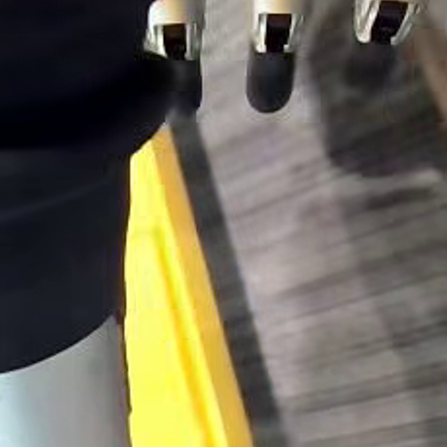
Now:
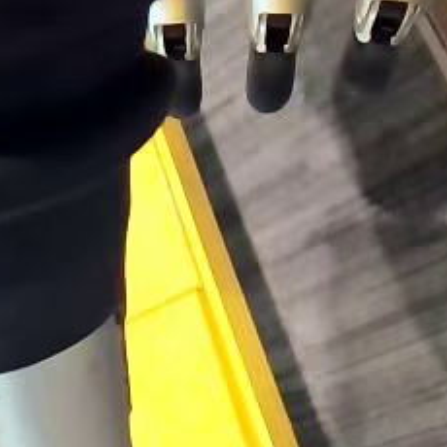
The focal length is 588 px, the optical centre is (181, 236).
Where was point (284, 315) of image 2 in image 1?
[242, 265]
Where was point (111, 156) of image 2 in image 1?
on the gripper
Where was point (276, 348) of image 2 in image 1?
[229, 297]
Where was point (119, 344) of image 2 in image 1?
on the gripper
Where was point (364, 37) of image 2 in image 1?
on the gripper
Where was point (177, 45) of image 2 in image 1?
on the gripper
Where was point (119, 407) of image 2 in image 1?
on the gripper
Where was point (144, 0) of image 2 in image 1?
on the gripper
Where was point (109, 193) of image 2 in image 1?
on the gripper
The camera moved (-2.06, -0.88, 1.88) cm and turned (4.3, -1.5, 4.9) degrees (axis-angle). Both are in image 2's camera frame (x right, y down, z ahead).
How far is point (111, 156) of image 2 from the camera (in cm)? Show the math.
Same point in image 1: it moves with the camera, so can't triangulate
Estimated depth: about 5.7 cm
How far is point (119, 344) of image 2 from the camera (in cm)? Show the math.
Same point in image 1: it moves with the camera, so can't triangulate
Estimated depth: about 7.0 cm
